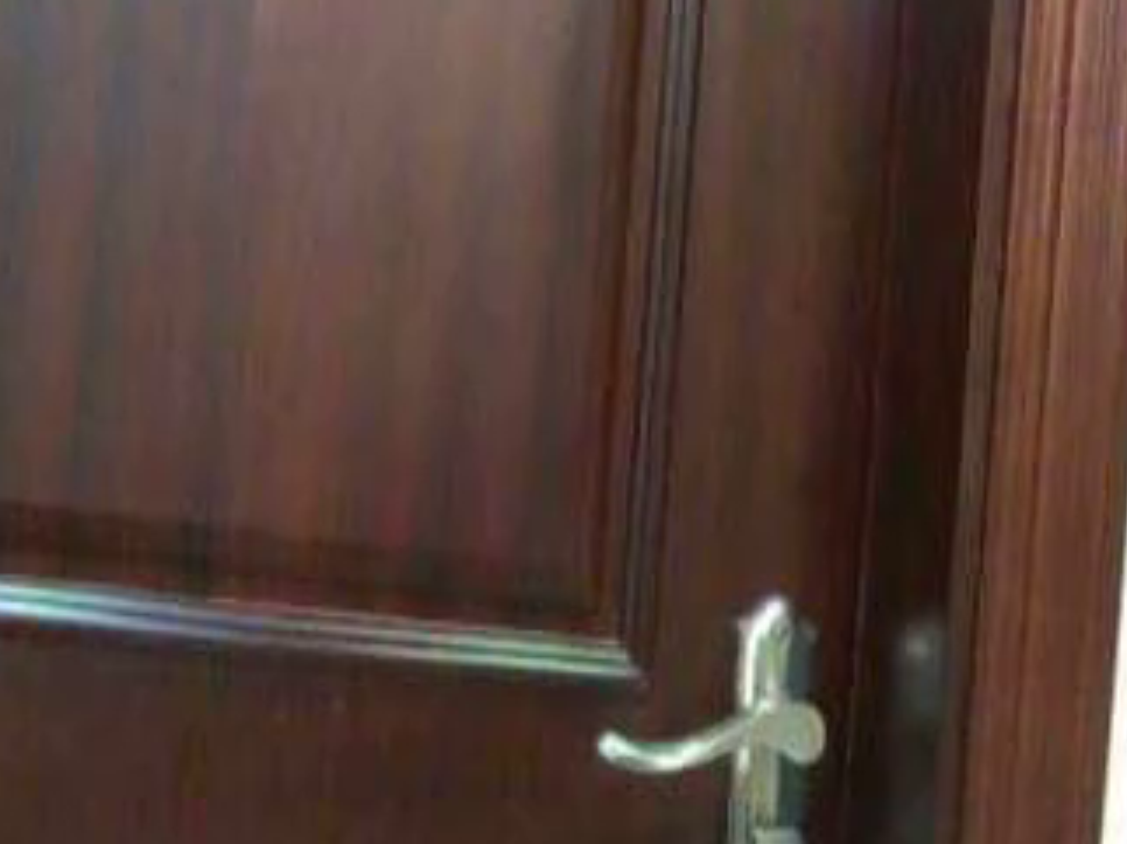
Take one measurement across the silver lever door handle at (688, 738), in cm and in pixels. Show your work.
Real size ≈ 11.0 cm
Endpoints: (599, 745), (823, 729)
Size in the image = √((823 − 599)² + (745 − 729)²) = 225 px
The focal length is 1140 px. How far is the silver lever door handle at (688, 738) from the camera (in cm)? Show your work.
Distance = focal length × real size ÷ size in the image = 1140 × 11.0 ÷ 225 = 55.7 cm
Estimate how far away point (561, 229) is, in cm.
58.6
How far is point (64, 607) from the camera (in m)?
0.539
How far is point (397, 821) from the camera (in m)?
0.564
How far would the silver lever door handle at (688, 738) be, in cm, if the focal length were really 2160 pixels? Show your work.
Distance = focal length × real size ÷ size in the image = 2160 × 11.0 ÷ 225 = 105.6 cm
